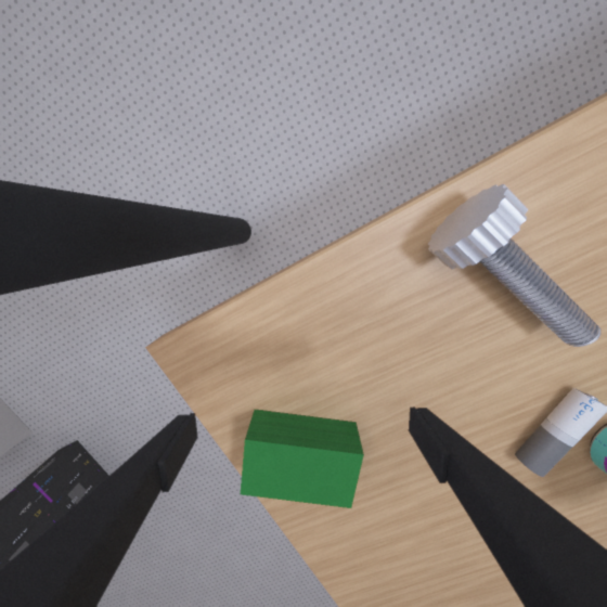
Distance of the battery seen at (560,431) from the lens?
=> 199 millimeters
How far into the scene is the block seen at (301,459), counting from the camera?
=> 192 millimeters
Tell me how far it is between the surface at (153,417) and the battery seen at (560,431).
=> 1352 millimeters
How far is the bolt seen at (509,263) from me, looking through this camera?
=> 154 millimeters
Please verify whether the lens is less than 3000 millimeters from the surface at (266,596).
=> yes
i need the depth for the surface at (212,63)
=> 827 millimeters
